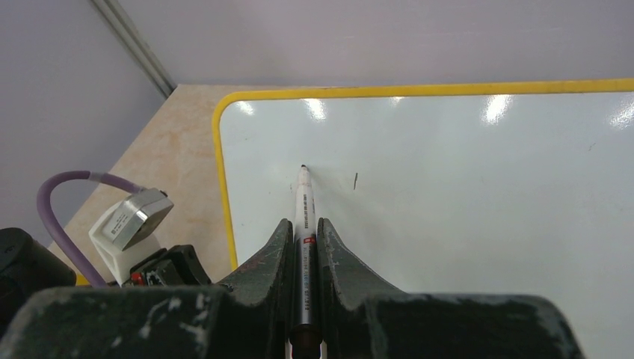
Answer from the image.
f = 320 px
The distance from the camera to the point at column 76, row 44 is 57.7 cm.
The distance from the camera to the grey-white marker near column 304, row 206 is 15.0 cm.
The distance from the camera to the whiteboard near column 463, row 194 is 18.5 cm.
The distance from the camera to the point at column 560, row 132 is 15.8 cm.
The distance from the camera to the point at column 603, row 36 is 40.2 cm.
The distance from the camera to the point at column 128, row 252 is 25.9 cm.
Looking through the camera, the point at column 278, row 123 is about 21.3 cm away.
